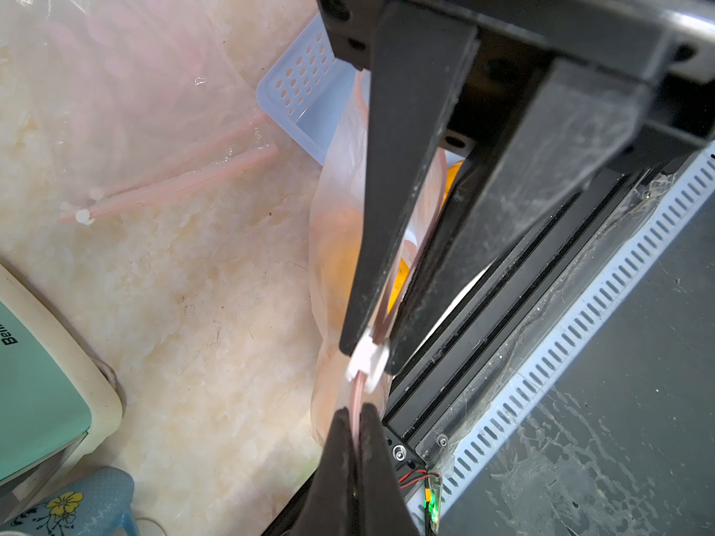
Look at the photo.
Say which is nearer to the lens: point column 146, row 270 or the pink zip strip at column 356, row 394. The pink zip strip at column 356, row 394
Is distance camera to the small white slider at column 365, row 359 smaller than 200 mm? Yes
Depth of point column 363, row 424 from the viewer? 85 mm
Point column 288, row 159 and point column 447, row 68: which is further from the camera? Point column 288, row 159
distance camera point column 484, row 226 71 mm
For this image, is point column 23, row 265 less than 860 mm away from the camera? Yes
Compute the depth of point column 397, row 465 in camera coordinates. 351 mm
